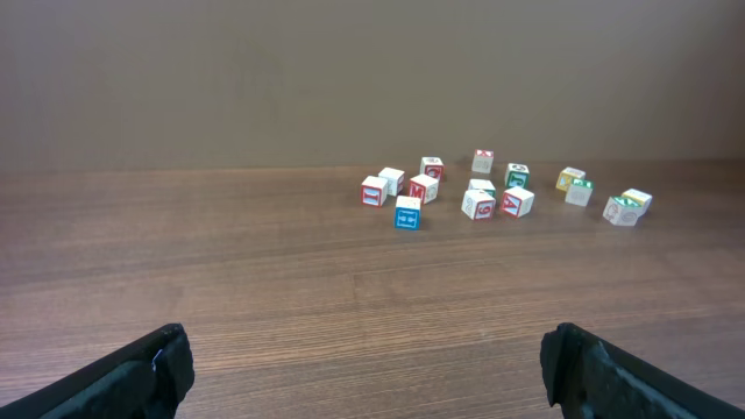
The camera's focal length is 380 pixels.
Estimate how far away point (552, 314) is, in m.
0.357
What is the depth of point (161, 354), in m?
0.083
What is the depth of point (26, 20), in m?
0.452
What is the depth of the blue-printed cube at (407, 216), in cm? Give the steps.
True size ≈ 4.2 cm
Edges: (407, 196), (407, 229)
Apparent size = 229 - 196 = 33 px
Distance from the camera = focal length × true size / apparent size = 380 × 4.2 / 33 = 48.4 cm
